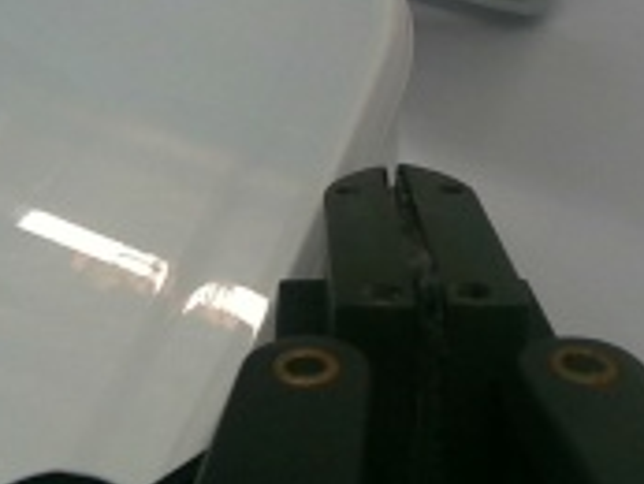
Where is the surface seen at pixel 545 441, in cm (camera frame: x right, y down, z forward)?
(1.8, 1.6, 6.6)

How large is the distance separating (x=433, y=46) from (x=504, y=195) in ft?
0.14

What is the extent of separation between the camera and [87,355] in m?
0.17

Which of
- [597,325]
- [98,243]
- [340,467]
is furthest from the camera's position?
[98,243]

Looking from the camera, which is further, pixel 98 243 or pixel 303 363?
pixel 98 243

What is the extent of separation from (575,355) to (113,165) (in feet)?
0.45

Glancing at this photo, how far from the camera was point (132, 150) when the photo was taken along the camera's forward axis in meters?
0.19

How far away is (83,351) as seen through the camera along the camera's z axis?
0.17 meters

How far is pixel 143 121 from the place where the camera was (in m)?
0.19

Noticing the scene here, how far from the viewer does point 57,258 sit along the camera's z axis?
0.593 ft

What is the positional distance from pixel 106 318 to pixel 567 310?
0.10m

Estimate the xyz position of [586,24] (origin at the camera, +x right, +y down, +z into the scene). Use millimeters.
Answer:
(62, -51, 186)

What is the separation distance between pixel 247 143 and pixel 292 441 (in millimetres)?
126

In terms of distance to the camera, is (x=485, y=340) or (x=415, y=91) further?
(x=415, y=91)

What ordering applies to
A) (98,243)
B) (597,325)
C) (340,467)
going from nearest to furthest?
(340,467) → (597,325) → (98,243)

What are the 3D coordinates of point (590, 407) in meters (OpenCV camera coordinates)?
(0.022, 0.013, 0.067)

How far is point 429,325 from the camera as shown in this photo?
8.0cm

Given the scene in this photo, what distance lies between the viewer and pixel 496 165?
17.4cm

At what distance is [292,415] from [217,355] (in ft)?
0.34

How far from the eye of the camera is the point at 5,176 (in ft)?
0.62

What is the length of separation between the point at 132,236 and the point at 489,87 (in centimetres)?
8.7

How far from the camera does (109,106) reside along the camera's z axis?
0.626 ft

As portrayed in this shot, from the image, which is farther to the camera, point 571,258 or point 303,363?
point 571,258
